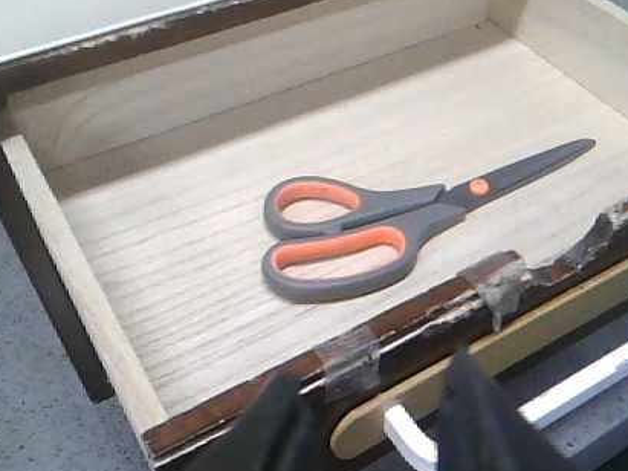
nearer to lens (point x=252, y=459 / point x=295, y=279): point x=252, y=459
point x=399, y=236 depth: 357 millimetres
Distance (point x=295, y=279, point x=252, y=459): 252 millimetres
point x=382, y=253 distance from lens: 362 millimetres
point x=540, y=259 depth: 348 millimetres
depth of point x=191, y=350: 328 millimetres
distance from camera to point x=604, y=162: 392 millimetres
